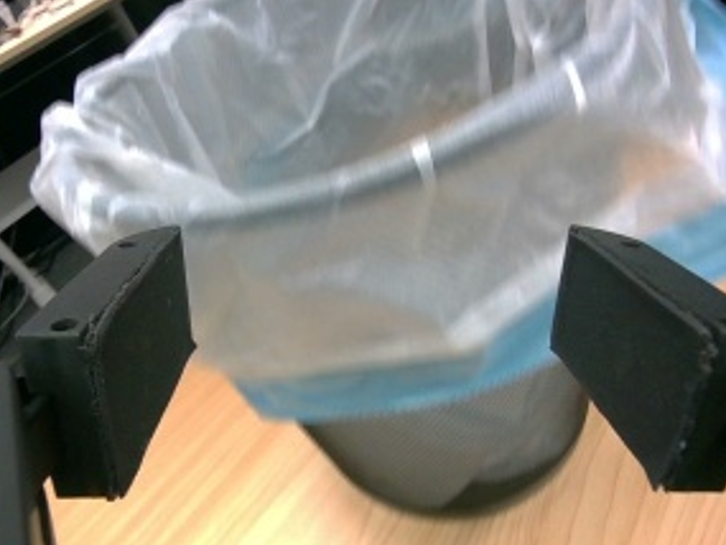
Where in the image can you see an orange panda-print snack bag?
I can't find the orange panda-print snack bag in this picture.

how far away is the point at (607, 62) from the camera in this shot
No need to be exact.
approximately 14 cm

Where in the image do you see the thin translucent bag, and how far from the camera (in cm)?
(413, 169), 14 cm

